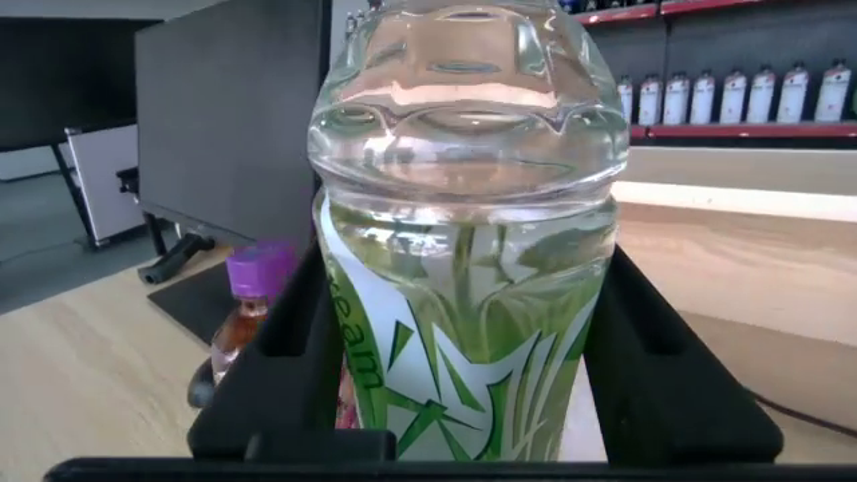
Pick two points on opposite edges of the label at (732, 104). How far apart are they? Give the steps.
Real span ≈ 15.3 cm
Edge pixels: (730, 123), (736, 75)
Apparent span = √((736 - 730)² + (123 - 75)²) = 48 px
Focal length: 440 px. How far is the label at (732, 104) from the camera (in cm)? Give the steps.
Depth = focal length · real span / apparent span = 440 · 15.3 / 48 = 140.2 cm
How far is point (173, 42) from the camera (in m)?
0.581
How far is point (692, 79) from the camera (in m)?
1.619
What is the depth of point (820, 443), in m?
0.307
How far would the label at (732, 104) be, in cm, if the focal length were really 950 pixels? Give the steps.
Depth = focal length · real span / apparent span = 950 · 15.3 / 48 = 302.8 cm
